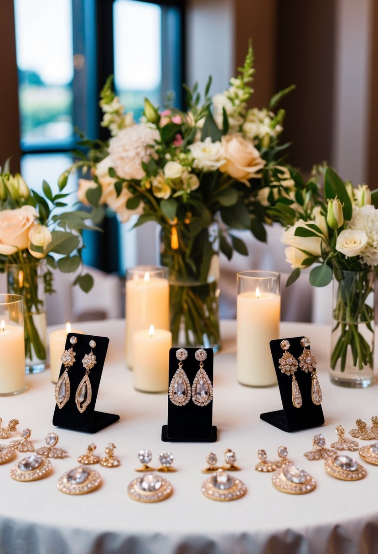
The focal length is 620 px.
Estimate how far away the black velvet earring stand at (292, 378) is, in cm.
105.9
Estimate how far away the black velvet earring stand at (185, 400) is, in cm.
101.3
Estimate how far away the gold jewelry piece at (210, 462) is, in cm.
90.3
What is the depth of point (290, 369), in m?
1.043
